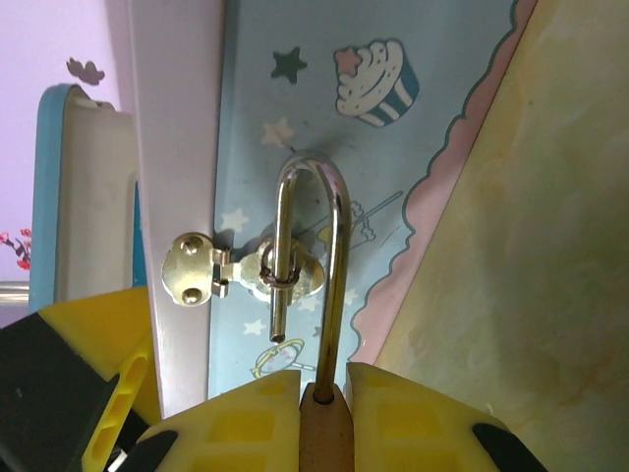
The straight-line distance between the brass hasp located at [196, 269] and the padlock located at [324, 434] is five centimetres.
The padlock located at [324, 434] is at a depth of seven centimetres.
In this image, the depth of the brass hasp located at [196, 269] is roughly nine centimetres.
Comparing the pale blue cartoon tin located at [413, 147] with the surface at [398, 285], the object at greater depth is the surface at [398, 285].
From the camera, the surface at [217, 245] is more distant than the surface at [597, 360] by three centimetres.
